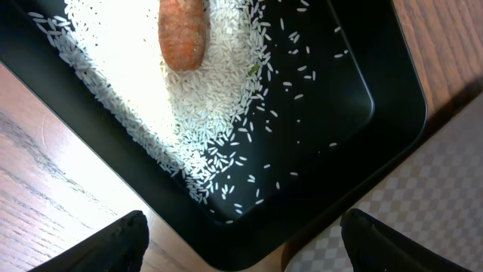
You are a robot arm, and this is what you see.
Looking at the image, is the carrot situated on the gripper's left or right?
Left.
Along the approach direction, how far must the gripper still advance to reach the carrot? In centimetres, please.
About 7.1 centimetres.
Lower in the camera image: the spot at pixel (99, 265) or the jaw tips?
The spot at pixel (99, 265).
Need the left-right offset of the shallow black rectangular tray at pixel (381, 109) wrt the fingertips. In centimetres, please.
Right by 11.5 centimetres.
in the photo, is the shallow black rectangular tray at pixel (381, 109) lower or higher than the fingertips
Higher.
